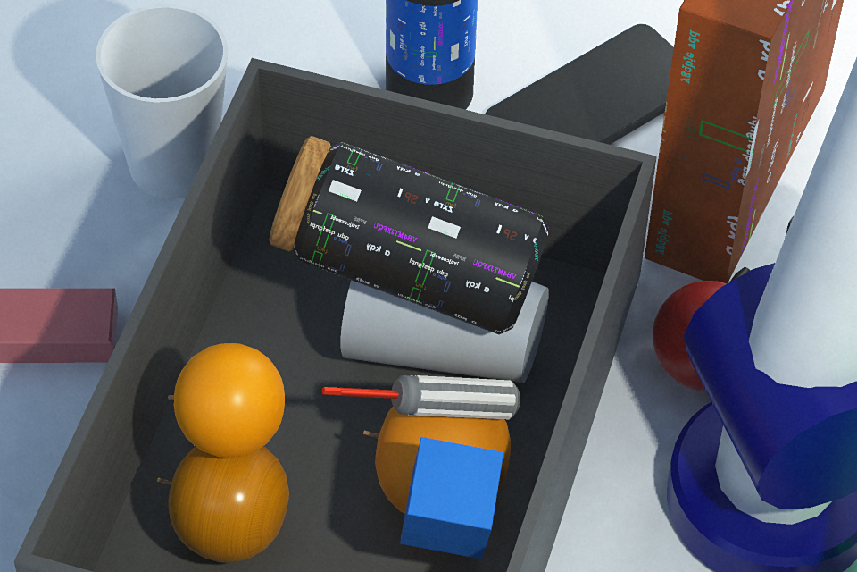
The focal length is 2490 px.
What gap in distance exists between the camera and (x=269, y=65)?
154.7cm

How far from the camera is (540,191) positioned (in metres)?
1.557

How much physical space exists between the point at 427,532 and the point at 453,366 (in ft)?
0.504

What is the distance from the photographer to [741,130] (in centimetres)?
147.8

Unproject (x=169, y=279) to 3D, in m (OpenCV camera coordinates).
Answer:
(-0.153, -0.004, 1.466)

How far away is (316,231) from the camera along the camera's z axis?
4.683ft

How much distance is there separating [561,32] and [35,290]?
42.0cm

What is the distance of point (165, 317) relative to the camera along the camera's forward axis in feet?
4.853

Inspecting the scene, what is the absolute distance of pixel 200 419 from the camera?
4.556ft

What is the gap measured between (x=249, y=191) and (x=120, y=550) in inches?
10.29

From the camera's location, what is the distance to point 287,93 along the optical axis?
1556 millimetres

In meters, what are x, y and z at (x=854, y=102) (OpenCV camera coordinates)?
(0.208, -0.089, 1.214)

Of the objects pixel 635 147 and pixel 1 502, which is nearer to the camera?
pixel 1 502

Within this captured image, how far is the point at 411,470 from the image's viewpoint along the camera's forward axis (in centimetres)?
142.9

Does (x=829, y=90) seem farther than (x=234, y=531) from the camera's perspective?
Yes

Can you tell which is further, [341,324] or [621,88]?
[621,88]

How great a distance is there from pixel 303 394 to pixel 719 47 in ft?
1.105
